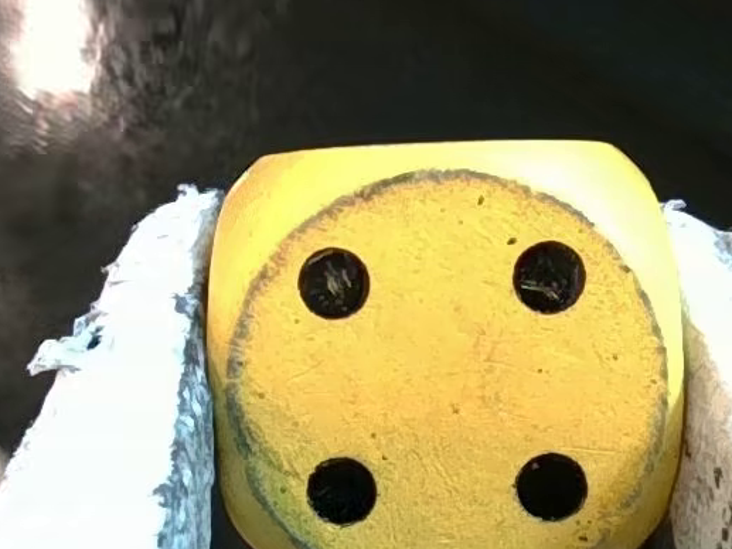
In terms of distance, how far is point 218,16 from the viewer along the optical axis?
268mm

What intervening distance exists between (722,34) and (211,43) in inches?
6.08

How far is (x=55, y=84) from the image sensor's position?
0.883ft

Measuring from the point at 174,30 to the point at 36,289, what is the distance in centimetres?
8.5

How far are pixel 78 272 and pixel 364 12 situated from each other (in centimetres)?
11.2

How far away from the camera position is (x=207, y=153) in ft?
0.871

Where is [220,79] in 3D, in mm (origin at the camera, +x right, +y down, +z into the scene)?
(-43, -56, 267)

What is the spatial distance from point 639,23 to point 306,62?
3.88 inches

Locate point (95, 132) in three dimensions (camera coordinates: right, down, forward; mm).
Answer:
(-80, -41, 267)

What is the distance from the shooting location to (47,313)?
261 mm

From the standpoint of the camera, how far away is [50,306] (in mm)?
259

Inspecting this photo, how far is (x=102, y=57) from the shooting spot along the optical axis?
0.269m

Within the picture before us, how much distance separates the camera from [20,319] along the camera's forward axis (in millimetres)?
259

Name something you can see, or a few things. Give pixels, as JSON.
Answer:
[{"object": "die", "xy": [442, 379]}]

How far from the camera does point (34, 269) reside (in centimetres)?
26.2
